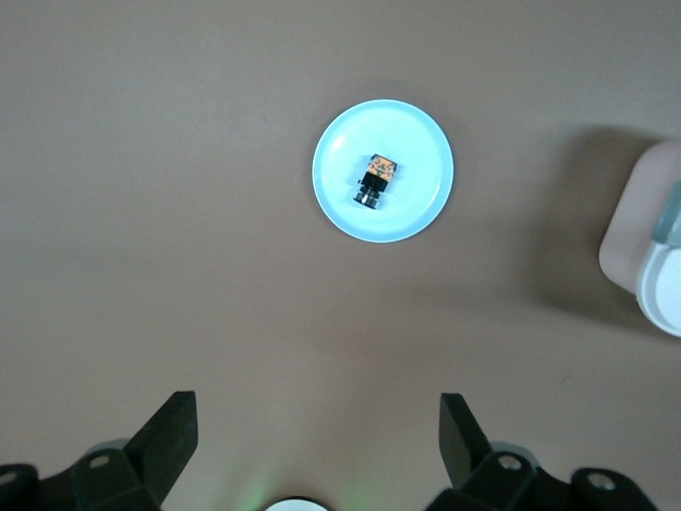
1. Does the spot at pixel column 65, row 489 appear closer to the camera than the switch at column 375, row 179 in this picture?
yes
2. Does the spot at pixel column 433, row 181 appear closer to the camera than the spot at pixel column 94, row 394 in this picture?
yes
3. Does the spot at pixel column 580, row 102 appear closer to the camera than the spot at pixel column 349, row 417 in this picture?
yes
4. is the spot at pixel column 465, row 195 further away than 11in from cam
yes
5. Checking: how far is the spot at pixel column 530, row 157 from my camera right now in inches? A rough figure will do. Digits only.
22
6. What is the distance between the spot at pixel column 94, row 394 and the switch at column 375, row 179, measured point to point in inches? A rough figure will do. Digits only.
23
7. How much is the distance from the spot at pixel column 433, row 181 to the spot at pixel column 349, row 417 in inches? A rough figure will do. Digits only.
15
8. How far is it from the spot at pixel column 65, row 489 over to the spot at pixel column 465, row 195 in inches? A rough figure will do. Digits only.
21
